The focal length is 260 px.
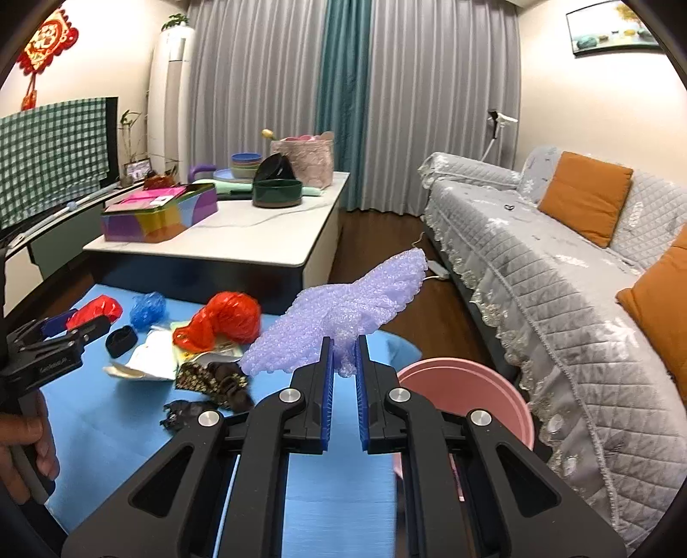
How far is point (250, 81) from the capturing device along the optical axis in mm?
1640

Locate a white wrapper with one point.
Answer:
(146, 361)

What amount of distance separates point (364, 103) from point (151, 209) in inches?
74.84

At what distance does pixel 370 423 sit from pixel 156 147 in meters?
2.283

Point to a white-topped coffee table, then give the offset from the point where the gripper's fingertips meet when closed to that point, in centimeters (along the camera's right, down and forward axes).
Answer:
[241,241], offset (-18.6, -11.0, 31.9)

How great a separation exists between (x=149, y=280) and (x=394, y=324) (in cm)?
76.7

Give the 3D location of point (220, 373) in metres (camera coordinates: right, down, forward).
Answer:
(-0.142, 0.106, 0.269)

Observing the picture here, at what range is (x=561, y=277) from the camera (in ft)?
1.383

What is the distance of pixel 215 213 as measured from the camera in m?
0.601

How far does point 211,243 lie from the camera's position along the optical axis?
437 mm

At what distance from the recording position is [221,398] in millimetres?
255

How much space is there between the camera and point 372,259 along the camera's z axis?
1377mm

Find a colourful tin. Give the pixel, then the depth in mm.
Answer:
(159, 217), 409 mm

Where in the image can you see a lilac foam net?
(344, 313)

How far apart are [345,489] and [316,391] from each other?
20.4cm

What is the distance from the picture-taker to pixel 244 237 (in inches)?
18.38

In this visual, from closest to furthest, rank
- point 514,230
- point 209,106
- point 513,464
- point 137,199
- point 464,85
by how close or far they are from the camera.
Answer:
1. point 513,464
2. point 137,199
3. point 514,230
4. point 464,85
5. point 209,106

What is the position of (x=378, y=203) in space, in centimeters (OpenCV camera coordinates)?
(29.6, -66.2, 215.4)

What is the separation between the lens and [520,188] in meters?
1.423

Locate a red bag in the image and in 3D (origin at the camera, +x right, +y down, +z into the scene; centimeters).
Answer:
(228,318), at (-15.3, 4.8, 32.6)

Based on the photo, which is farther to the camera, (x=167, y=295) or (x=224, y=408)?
(x=167, y=295)

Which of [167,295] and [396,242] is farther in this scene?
[396,242]

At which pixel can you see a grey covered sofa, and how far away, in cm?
(558, 279), 42.8 cm
